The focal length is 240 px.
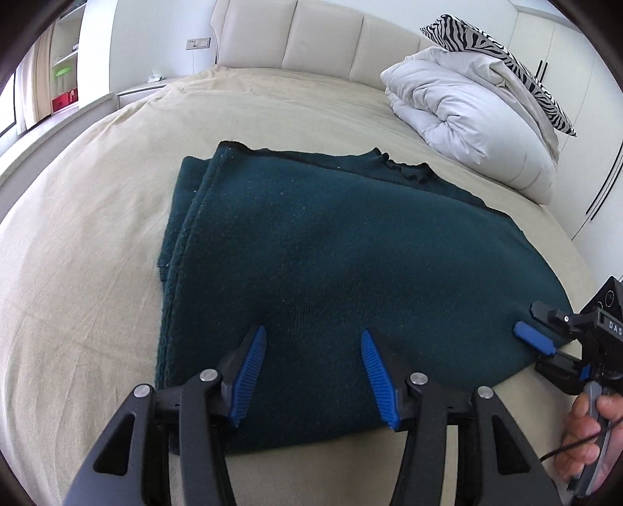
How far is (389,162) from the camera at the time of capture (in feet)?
0.92

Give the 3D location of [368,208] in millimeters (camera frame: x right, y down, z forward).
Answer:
(45, -49, 184)

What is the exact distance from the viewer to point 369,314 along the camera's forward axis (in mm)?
129

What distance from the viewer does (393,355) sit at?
9.1 cm

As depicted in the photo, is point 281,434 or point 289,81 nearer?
point 281,434

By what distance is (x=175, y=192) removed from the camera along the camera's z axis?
6.13 inches

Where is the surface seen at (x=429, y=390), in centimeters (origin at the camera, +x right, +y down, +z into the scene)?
(4.0, 4.1, 6.8)

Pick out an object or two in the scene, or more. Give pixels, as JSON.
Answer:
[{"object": "bed", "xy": [97, 234]}]

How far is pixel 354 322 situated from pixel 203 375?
8.1cm

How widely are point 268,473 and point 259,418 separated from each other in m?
0.03

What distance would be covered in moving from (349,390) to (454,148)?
1.949 feet

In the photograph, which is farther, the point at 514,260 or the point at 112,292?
the point at 514,260

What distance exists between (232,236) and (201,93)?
0.53 meters

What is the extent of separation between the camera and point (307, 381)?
104 mm

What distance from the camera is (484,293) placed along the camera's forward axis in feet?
0.54

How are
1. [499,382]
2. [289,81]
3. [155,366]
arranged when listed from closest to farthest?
1. [155,366]
2. [499,382]
3. [289,81]

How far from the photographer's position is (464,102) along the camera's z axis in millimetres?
366

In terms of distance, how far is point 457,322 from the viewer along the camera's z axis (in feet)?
0.46
